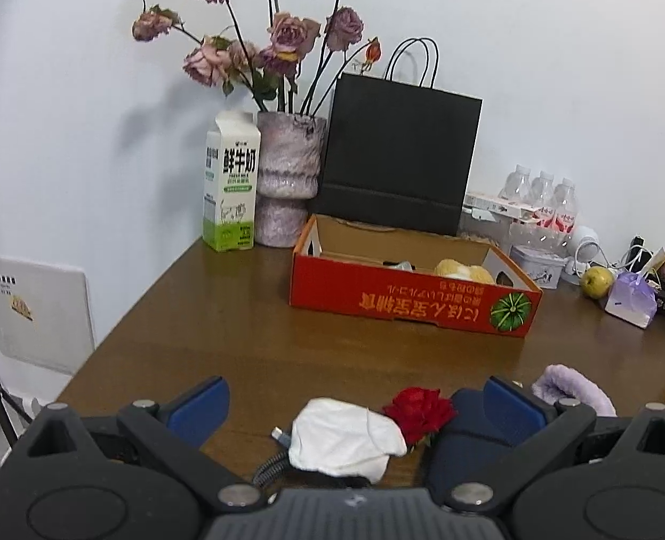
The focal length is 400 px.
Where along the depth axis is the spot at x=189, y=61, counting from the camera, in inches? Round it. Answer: 19 inches
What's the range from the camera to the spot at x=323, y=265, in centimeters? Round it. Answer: 47 centimeters
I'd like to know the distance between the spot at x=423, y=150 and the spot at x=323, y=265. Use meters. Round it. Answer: 0.32 meters
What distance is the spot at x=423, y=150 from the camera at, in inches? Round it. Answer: 26 inches
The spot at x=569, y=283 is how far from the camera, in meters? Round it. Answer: 0.78 meters
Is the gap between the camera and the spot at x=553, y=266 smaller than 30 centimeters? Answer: nope
